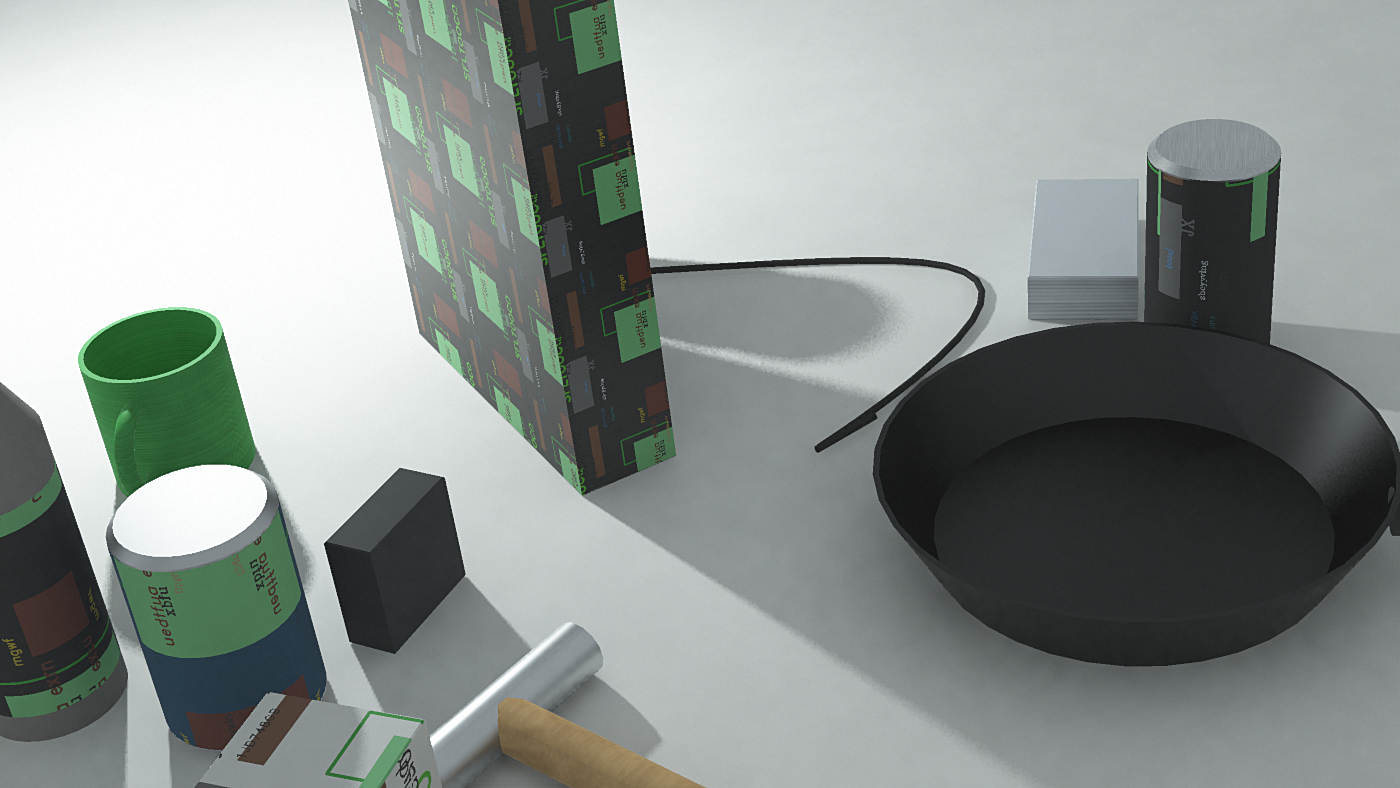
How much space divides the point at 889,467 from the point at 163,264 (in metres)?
0.57

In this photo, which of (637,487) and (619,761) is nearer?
(619,761)

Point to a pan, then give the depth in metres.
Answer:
(1137, 488), 0.967 metres

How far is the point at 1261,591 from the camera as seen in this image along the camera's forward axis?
89.3 centimetres

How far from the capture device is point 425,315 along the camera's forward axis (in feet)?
3.77

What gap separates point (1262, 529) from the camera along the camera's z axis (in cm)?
93.0

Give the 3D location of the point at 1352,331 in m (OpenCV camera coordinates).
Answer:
(0.353, -0.034, 1.070)

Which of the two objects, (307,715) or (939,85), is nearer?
(307,715)

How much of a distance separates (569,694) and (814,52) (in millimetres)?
712

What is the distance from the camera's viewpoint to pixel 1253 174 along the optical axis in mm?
983

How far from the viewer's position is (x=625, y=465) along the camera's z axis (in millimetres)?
1023

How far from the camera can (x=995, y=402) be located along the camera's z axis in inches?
39.77

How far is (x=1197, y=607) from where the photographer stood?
2.913 ft

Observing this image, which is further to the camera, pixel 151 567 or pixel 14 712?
pixel 14 712

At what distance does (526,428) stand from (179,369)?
182mm

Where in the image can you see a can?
(1212, 227)

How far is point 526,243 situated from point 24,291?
47.6 cm

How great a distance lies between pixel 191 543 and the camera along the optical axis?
828 mm

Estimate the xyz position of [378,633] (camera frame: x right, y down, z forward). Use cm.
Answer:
(-15.0, 11.2, 92.3)
